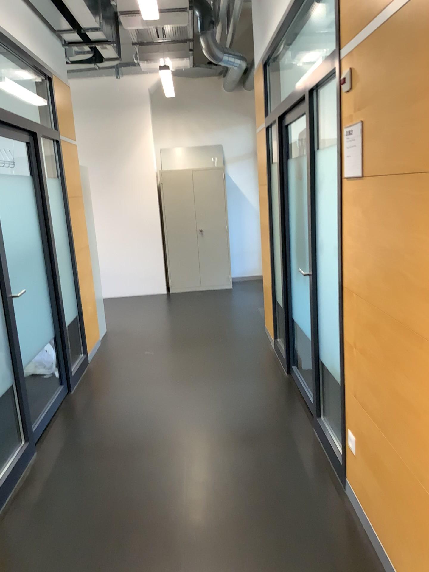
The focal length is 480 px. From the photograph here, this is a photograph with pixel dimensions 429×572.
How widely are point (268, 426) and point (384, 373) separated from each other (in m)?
1.48

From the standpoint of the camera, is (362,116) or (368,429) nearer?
(362,116)

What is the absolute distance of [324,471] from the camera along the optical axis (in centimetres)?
261

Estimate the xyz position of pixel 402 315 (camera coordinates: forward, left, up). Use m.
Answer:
(1.62, -0.64, -0.12)

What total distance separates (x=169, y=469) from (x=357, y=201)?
1.80 m

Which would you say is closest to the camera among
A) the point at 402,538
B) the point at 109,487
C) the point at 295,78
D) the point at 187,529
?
the point at 402,538

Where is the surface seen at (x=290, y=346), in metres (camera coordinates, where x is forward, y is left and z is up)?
(3.91, -0.63, -0.55)

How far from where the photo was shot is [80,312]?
14.6 feet

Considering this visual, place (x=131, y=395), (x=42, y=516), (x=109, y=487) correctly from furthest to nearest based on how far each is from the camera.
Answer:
1. (x=131, y=395)
2. (x=109, y=487)
3. (x=42, y=516)

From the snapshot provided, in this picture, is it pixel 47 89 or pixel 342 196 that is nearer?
pixel 342 196

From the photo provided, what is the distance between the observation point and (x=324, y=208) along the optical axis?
266cm

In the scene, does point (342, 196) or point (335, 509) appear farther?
point (335, 509)

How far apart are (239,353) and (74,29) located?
10.7 ft

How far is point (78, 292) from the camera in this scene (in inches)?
170

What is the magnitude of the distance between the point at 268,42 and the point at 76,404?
3.49 metres

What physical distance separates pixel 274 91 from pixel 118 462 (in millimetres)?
3562

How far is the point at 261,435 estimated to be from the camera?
119 inches

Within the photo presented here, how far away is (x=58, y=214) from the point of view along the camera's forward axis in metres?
3.78

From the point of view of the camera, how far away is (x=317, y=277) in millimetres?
2859

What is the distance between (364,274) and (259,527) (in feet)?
4.16

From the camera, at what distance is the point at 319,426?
2973 mm

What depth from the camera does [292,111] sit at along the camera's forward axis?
301cm

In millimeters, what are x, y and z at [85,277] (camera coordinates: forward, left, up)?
(4625, 1248, 26)
